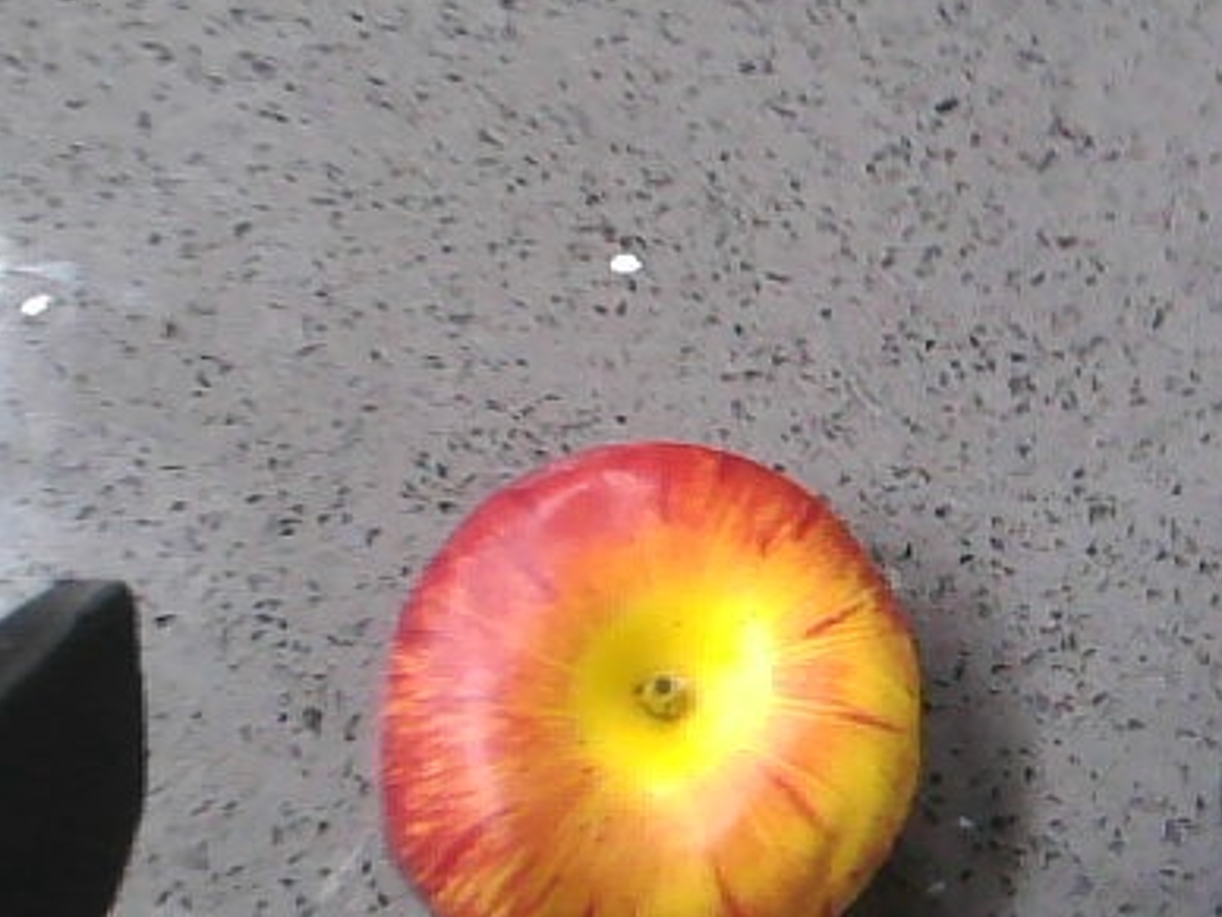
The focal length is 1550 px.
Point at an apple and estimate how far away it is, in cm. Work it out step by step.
Pixel: (653, 691)
Endpoints: (382, 724), (918, 724)
Apparent span = 918 - 382 = 536 px
Actual span: about 6.8 cm
Depth = focal length * actual span / apparent span = 1550 * 6.8 / 536 = 19.7 cm
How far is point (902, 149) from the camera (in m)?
0.293
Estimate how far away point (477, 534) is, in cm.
20.5
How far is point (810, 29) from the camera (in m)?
0.300
